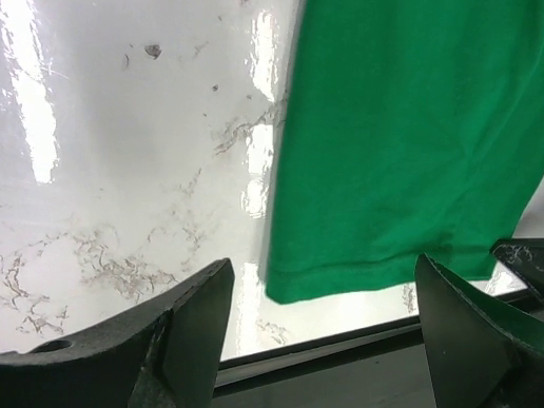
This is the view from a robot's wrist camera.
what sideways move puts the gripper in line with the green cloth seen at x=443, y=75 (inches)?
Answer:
Around 2.4 in to the right.
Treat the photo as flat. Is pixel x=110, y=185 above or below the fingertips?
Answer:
In the photo, pixel x=110, y=185 is above the fingertips.
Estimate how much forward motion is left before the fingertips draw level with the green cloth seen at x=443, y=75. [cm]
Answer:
The green cloth seen at x=443, y=75 is 11.0 cm ahead.
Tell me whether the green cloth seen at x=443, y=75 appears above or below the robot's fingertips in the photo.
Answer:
In the photo, the green cloth seen at x=443, y=75 is above the robot's fingertips.
